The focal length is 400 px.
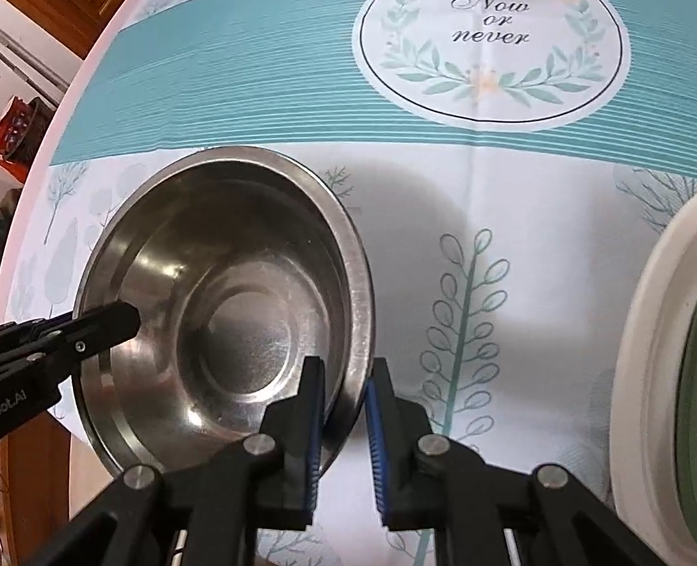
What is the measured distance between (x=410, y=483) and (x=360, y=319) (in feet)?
0.172

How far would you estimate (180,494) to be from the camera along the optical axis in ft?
0.218

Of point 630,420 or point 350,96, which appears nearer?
point 630,420

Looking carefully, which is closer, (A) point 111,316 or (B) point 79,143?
(A) point 111,316

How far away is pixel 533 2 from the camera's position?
8.08 inches

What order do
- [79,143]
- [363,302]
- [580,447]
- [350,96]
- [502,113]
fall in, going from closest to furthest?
[363,302] → [580,447] → [502,113] → [350,96] → [79,143]

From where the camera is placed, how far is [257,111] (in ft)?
0.843

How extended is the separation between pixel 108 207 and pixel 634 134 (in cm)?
39.5

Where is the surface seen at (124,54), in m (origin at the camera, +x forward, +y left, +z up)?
(0.372, 0.282, 0.286)

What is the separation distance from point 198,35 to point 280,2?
0.094 m

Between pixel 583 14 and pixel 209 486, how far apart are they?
1.059 feet

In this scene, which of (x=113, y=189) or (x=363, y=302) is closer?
(x=363, y=302)

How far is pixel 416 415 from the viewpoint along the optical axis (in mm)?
92

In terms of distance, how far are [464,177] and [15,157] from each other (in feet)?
4.765

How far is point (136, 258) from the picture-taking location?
174 millimetres

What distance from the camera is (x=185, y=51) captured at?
31.6 cm

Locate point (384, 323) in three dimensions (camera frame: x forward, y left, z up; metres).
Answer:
(0.194, -0.018, -0.020)

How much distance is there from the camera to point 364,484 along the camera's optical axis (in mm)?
178

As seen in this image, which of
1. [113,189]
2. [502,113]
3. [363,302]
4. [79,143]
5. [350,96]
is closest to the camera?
[363,302]

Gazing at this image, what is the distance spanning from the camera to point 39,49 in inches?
34.01

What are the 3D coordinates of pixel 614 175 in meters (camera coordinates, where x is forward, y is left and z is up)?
(0.169, -0.142, 0.055)

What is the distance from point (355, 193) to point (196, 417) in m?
0.145

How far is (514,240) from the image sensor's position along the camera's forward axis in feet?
0.594
